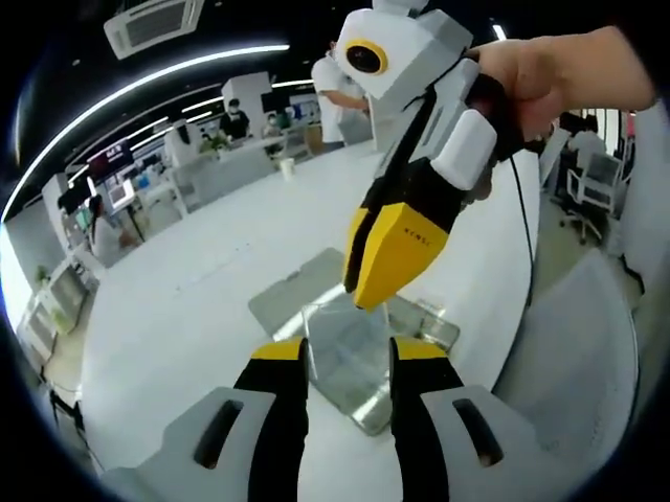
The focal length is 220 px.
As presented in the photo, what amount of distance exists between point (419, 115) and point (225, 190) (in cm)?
112.9

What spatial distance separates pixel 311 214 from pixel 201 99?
17.060ft

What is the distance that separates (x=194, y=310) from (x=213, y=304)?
5.3 cm

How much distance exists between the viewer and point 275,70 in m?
3.633

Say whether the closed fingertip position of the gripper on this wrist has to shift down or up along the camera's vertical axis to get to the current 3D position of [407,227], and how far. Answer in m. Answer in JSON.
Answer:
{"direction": "up", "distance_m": 0.056}

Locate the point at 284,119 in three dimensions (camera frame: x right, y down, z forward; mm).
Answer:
(-1029, -2126, 3313)

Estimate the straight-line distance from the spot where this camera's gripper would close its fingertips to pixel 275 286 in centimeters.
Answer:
20.7

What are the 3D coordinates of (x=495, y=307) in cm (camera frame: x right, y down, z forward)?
(24.4, 10.4, 28.7)

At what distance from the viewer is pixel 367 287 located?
0.096 metres

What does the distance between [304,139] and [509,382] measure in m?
3.259

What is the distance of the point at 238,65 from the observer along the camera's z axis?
3248mm

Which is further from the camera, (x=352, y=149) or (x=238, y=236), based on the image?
(x=352, y=149)

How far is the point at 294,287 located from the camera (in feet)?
1.030

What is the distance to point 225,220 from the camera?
2.432ft

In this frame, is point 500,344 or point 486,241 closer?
point 500,344

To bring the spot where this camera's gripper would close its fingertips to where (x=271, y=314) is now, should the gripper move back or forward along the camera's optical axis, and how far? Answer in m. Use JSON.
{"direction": "forward", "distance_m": 0.158}

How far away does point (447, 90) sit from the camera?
0.079 metres

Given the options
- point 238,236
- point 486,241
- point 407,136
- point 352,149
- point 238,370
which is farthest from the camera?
point 352,149

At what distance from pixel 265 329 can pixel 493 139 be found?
29.9 cm

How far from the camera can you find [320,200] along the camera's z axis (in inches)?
28.54

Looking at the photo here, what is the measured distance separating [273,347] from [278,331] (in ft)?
0.644

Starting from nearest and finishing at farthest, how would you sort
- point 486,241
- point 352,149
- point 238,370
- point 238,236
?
point 238,370 → point 486,241 → point 238,236 → point 352,149

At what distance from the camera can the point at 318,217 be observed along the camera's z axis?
2.058 feet

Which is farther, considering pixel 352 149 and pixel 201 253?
pixel 352 149

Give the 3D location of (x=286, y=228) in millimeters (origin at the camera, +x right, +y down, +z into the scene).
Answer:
(-160, -41, 603)

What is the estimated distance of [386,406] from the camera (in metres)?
0.208

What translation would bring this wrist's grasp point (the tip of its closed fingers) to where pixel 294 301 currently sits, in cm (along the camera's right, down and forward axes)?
(-6.7, 3.1, 17.6)
